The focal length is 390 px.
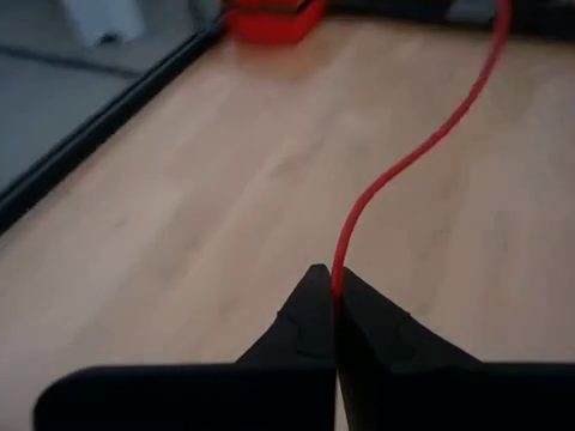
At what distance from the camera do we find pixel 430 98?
1.315 ft

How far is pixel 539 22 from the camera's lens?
44.4 cm

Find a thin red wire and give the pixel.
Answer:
[417,151]

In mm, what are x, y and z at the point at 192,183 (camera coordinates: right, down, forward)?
(-86, -29, 354)

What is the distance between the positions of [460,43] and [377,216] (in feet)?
0.975

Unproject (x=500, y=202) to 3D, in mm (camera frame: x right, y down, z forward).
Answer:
(171, -10, 304)

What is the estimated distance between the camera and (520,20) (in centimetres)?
45.5

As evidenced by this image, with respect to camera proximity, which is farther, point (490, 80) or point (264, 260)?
point (490, 80)

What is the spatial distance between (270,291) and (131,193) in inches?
6.62

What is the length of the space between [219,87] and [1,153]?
66.94 inches

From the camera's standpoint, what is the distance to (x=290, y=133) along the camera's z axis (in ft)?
1.269

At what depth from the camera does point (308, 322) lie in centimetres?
7.2

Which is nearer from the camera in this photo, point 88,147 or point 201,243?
point 201,243

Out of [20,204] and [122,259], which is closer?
[122,259]

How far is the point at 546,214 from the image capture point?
29.2cm

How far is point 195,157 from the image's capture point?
1.238 ft

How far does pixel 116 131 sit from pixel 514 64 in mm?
446

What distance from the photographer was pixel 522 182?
316 millimetres
